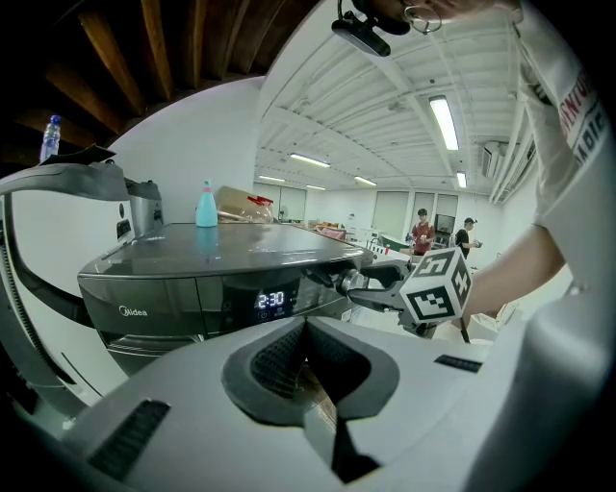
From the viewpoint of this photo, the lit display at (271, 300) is 0.210 meters away.
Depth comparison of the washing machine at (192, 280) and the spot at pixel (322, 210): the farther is the spot at pixel (322, 210).
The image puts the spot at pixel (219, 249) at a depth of 0.248 meters.
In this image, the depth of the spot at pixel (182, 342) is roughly 0.149 meters.
